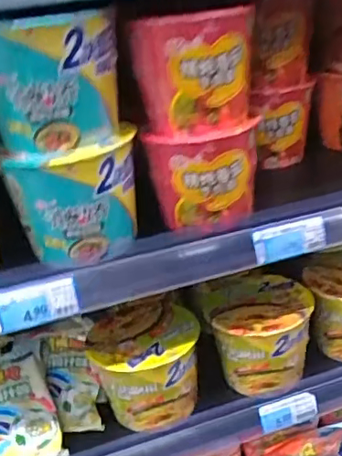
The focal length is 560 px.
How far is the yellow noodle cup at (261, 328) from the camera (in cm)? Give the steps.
Opposite edges: (252, 273), (252, 397)
Actual size ≈ 16.3 cm
Size in pixels = 397 - 273 = 124 px
Distance from the camera = focal length · actual size / size in pixels = 560 · 16.3 / 124 = 73.6 cm
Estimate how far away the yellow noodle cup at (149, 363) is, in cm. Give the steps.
Opposite edges: (143, 299), (143, 432)
Actual size ≈ 16.6 cm
Size in pixels = 432 - 299 = 133 px
Distance from the camera = focal length · actual size / size in pixels = 560 · 16.6 / 133 = 69.9 cm
